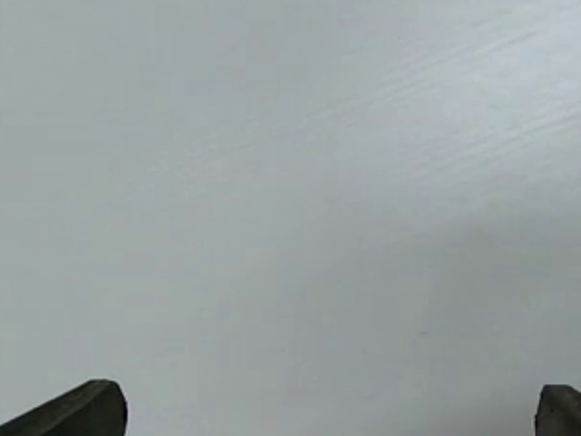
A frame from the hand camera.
**Question:** Pick the nearer of point (566, 294) and point (60, 311).
**Answer:** point (566, 294)

**Question:** Check which of point (568, 219) and point (176, 259) is farther from the camera.
**Answer:** point (176, 259)

**Question:** Depth estimate for point (479, 301), please. Report lengths in centimetres. A rough figure will do. Spell it out.
**Answer:** thirty-four centimetres

**Question:** What's the distance to point (496, 297) from the camera position? Report lengths in centimetres. A rough figure will do. Spell it out.
**Answer:** thirty-three centimetres

**Question:** Tell me how far it is between point (479, 301) and point (176, 259). Report lengths in centimetres. A rough figure will do. Spell it out.
**Answer:** sixteen centimetres

**Question:** Quick one: depth of point (370, 356)? Report lengths in centimetres. A rough figure will do. Spell it out.
**Answer:** thirty-six centimetres

**Question:** Can you estimate how far point (370, 356) is from point (496, 297)? Report lengths in centimetres. A rough figure will do. Spell it out.
**Answer:** seven centimetres

